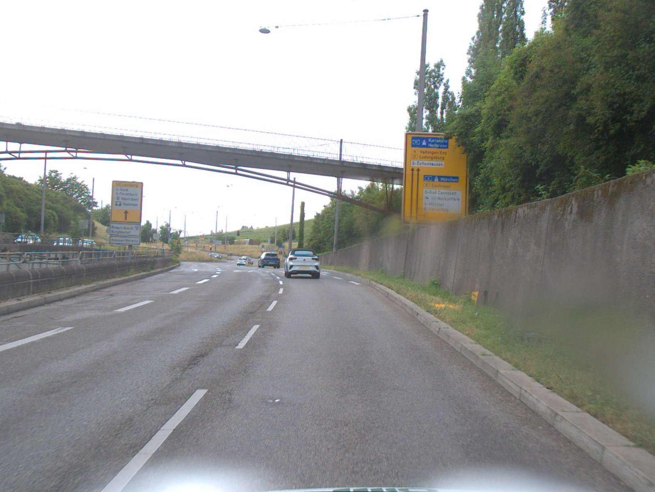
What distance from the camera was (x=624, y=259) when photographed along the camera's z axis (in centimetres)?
823

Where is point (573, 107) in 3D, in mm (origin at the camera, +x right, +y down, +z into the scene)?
(4839, -2598, 12813)

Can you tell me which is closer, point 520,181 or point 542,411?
point 542,411

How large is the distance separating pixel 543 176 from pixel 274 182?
93.1 feet

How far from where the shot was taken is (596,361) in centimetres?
750

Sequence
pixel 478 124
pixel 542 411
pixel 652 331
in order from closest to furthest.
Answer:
pixel 542 411 → pixel 652 331 → pixel 478 124

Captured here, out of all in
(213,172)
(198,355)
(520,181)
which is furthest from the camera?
(213,172)

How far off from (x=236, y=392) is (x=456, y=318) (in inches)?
264

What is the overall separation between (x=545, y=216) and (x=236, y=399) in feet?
23.4

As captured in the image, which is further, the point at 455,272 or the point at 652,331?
the point at 455,272

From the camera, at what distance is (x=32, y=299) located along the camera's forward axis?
1640 centimetres

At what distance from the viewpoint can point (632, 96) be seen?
10.4 metres

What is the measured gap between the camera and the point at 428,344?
11.0m

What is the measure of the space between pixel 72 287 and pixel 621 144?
627 inches

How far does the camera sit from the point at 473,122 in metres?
26.2

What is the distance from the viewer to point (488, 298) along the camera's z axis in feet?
48.4

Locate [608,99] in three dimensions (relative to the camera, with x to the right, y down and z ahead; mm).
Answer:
(4738, -2352, 10975)

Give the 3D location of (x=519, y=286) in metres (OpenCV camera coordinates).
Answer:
(3.70, 0.74, 12.61)

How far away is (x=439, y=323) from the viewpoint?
12.8 m

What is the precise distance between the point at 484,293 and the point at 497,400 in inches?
342

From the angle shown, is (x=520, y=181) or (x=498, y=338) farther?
(x=520, y=181)

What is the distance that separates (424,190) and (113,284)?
12.7 metres

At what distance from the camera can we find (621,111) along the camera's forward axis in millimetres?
10532
